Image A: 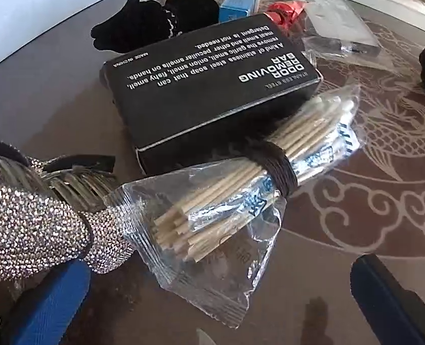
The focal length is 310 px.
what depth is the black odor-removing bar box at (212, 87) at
147 mm.
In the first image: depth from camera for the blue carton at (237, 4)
213 mm.
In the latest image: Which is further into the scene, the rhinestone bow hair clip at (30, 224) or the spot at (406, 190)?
The spot at (406, 190).
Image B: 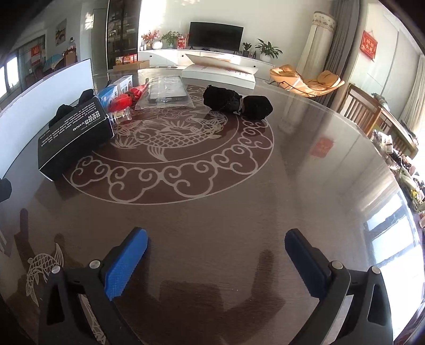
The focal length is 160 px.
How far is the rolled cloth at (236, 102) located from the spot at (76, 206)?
252 mm.
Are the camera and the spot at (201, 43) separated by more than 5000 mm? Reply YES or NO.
NO.
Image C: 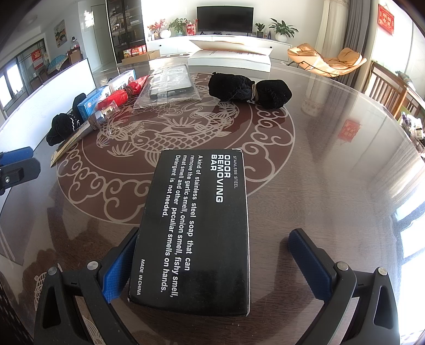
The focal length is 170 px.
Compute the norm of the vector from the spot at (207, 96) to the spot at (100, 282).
258 mm.
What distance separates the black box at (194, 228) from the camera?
82 mm.
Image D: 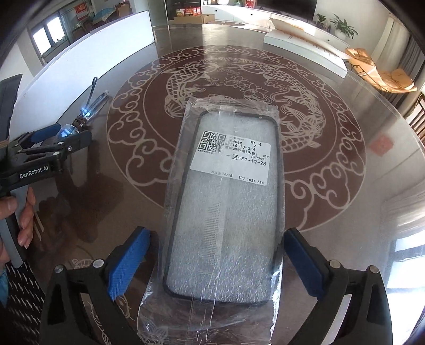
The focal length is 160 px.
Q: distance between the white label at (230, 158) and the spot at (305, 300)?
133 mm.
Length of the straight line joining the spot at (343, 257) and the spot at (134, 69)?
392 mm.
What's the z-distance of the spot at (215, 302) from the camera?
86 mm.
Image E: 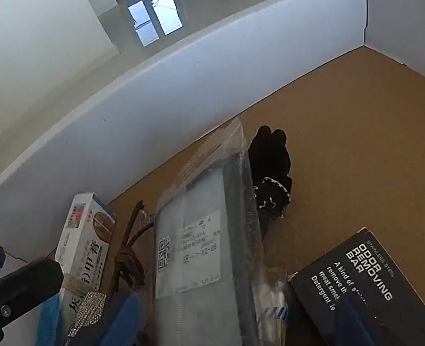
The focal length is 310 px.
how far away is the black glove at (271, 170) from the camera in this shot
217 mm.
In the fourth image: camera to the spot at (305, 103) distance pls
173 mm.
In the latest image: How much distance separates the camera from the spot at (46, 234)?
261 mm.
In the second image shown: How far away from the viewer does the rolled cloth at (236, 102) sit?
232 mm.
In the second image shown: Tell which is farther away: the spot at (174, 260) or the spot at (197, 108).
The spot at (197, 108).
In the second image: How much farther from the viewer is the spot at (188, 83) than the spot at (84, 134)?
224 mm.
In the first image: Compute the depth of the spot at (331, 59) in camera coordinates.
235 mm.
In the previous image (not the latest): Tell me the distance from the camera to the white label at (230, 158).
123 mm.
